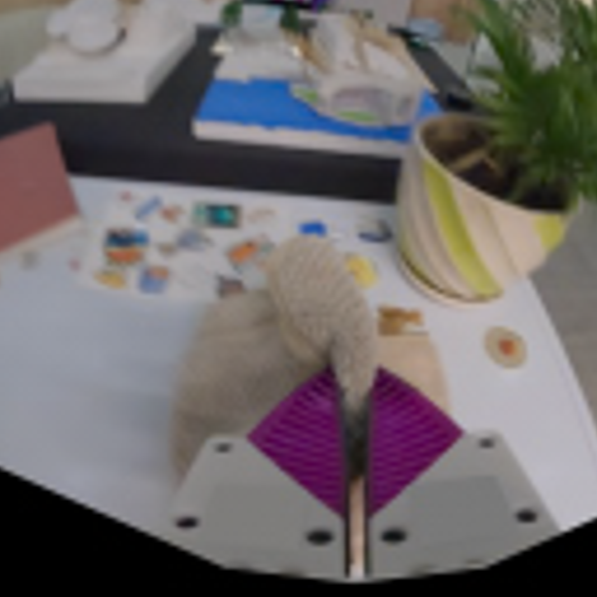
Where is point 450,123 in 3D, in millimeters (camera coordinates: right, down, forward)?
(153, -175, 367)

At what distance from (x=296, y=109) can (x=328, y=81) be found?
0.246 ft

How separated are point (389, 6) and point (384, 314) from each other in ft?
11.100

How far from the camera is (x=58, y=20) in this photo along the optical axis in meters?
0.601

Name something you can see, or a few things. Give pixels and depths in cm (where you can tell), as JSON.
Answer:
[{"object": "white table", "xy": [67, 370], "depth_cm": 30.3}, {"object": "yellow-white pot", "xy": [487, 198], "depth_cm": 27.8}, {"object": "blue cloth", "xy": [291, 104], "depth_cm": 64.3}, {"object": "beige towel", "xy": [286, 324]}]

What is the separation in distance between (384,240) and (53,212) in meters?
0.389

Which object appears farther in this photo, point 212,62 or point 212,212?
point 212,62

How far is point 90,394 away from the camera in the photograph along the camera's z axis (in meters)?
0.296

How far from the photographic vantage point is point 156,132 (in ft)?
1.928

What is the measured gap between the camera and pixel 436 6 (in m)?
4.239

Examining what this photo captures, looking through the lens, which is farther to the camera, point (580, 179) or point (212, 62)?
point (212, 62)

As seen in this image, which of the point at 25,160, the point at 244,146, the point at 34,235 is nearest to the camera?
the point at 34,235

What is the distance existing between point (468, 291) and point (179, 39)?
86.2cm

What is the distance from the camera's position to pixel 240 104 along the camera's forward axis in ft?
2.045

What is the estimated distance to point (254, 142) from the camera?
0.594 m

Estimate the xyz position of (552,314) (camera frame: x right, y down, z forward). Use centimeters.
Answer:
(111.3, 12.2, 157.2)

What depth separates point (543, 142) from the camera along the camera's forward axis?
10.04 inches

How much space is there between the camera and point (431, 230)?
0.336 meters
